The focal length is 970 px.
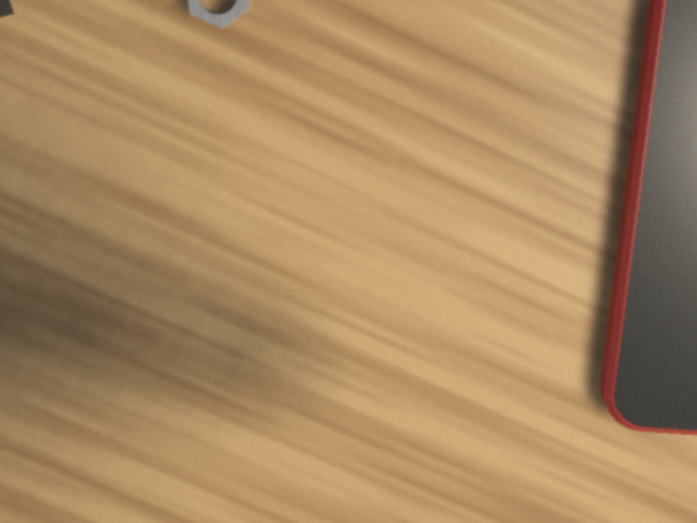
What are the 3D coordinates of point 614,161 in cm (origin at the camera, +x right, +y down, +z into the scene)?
(6.1, -2.3, 22.0)

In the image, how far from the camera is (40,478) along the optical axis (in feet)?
0.823

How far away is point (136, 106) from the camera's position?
0.729 feet

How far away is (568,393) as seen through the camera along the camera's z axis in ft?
0.779

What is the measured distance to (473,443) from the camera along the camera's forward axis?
0.242 metres

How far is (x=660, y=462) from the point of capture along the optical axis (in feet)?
0.792

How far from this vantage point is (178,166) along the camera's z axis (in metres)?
0.226

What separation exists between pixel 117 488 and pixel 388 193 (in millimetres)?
103

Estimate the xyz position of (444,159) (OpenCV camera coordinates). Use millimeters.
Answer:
(22, -23, 222)

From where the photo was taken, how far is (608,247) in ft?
0.742

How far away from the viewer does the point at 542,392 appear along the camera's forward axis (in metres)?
0.238

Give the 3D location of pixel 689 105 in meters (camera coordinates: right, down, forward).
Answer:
(0.075, -0.034, 0.208)

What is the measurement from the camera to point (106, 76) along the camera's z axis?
0.221 m

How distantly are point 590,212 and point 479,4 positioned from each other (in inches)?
2.15
